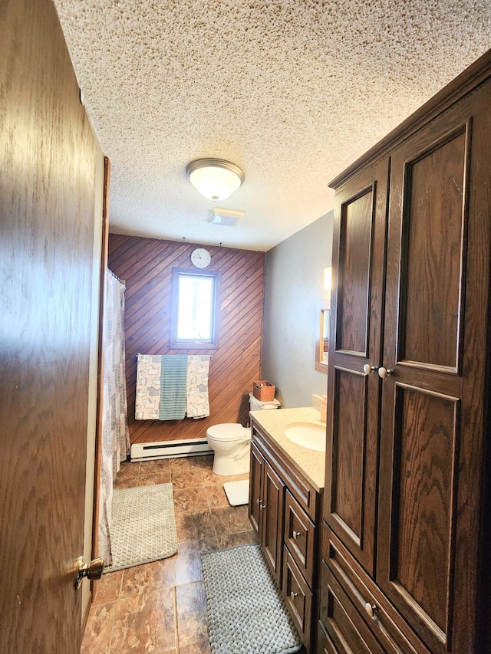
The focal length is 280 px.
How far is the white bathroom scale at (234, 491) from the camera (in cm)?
249.8
